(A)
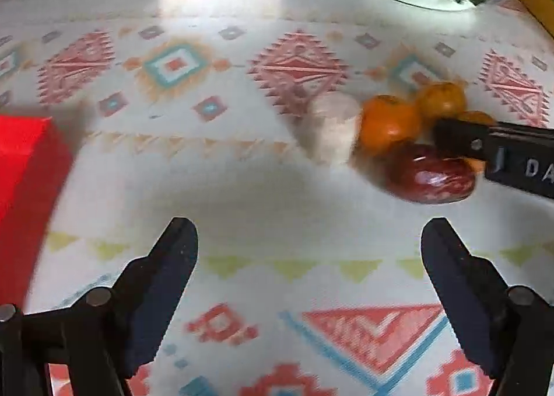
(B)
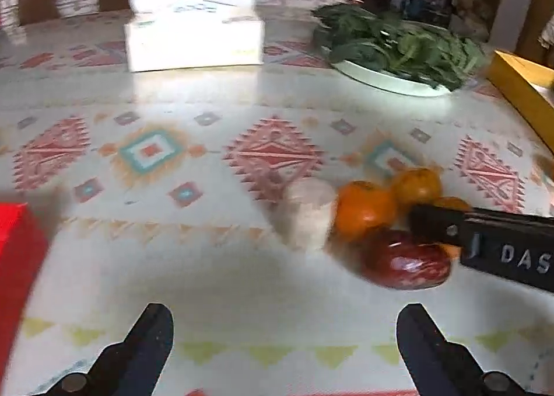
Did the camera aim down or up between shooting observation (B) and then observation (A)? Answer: down
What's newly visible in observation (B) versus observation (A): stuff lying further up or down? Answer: up
